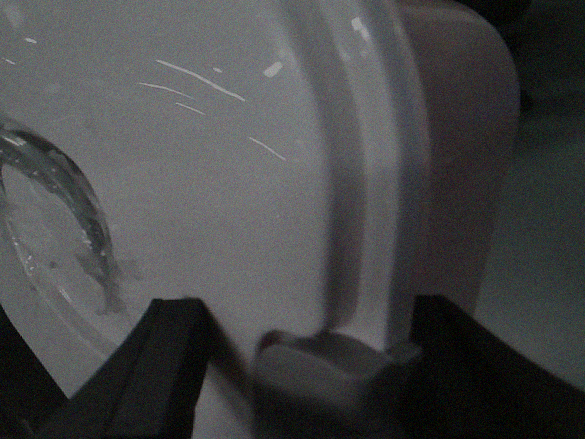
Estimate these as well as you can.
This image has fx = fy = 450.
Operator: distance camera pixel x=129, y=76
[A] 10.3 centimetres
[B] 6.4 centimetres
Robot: A
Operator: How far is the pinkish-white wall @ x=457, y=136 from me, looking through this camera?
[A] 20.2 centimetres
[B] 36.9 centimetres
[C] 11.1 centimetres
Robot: C
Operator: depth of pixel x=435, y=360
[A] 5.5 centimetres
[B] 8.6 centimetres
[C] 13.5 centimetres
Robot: B
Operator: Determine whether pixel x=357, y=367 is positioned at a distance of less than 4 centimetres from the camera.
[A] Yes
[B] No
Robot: B
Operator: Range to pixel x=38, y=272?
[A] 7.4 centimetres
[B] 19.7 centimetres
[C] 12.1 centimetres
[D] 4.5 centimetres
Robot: B
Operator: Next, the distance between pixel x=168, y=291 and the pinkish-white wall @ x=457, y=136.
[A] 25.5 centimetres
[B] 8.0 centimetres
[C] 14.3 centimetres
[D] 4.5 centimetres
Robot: B
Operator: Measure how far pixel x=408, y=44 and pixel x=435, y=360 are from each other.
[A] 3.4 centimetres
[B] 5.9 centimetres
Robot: B
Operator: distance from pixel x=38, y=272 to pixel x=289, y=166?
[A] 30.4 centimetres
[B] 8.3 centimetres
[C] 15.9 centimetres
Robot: C
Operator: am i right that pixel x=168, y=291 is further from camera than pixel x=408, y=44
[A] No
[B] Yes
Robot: B
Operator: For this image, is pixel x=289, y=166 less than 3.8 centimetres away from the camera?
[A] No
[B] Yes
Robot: A
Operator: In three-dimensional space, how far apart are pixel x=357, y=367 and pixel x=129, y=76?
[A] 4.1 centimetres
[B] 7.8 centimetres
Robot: B
